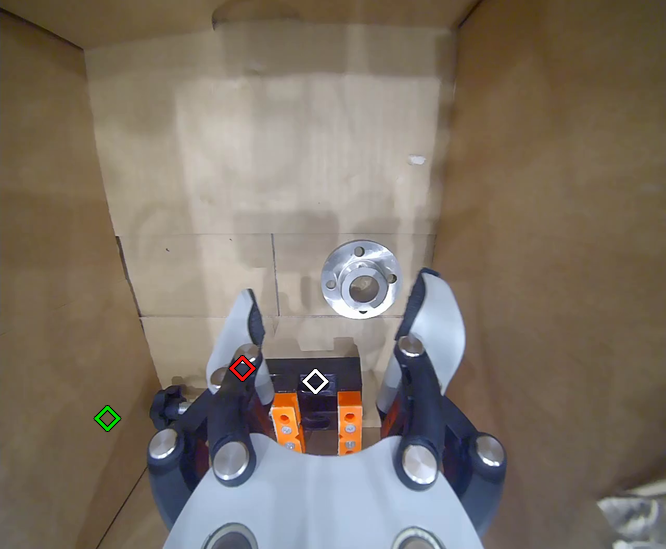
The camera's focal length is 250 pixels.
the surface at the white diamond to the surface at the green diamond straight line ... 14.2 cm
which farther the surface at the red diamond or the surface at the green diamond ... the surface at the green diamond
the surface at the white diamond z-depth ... 19.1 cm
